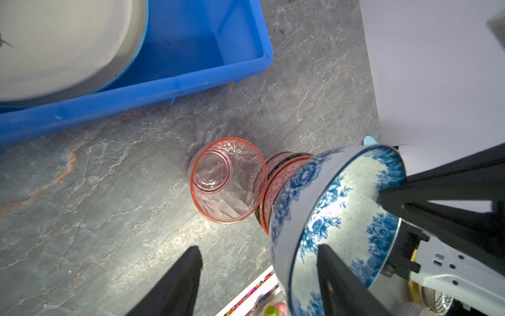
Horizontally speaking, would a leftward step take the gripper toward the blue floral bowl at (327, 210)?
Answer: No
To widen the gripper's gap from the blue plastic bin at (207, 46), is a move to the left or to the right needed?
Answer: right
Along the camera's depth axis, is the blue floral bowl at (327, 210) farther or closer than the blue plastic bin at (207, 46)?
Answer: closer
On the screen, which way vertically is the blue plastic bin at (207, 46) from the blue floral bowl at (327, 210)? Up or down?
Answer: up
